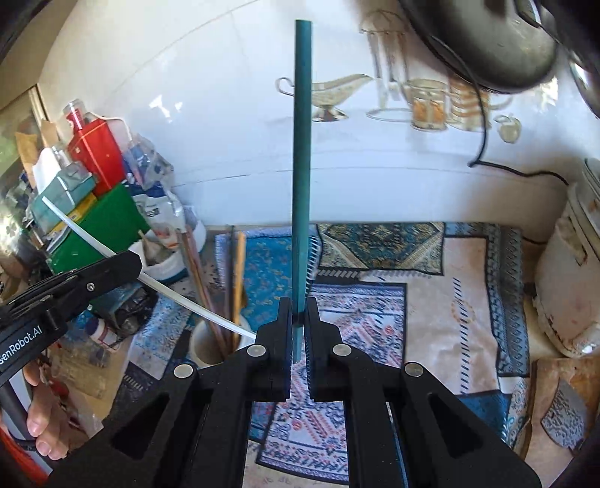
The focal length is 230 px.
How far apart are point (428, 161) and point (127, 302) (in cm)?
62.9

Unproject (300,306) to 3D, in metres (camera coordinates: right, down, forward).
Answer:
(0.003, 0.028, 0.111)

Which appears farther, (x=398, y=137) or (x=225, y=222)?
(x=225, y=222)

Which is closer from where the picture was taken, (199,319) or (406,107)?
(406,107)

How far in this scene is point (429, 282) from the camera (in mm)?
350

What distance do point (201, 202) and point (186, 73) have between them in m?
0.30

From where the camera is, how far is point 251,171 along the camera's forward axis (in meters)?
0.40

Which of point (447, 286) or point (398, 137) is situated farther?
point (447, 286)

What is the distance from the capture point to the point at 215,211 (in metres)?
0.51

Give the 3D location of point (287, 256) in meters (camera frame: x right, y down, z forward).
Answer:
(-0.011, 0.017, 0.477)

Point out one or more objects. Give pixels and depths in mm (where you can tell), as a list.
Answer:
- patterned cloth (431, 300): 326 mm
- teal chopstick (302, 150)
- white cup (210, 344): 303 mm

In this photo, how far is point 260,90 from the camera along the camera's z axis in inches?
11.09

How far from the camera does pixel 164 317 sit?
0.44 m

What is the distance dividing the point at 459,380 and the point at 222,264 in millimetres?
474

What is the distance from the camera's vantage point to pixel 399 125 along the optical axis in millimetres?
264

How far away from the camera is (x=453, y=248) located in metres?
0.35

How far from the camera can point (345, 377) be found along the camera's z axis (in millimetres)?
69

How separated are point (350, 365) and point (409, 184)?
1.103 feet
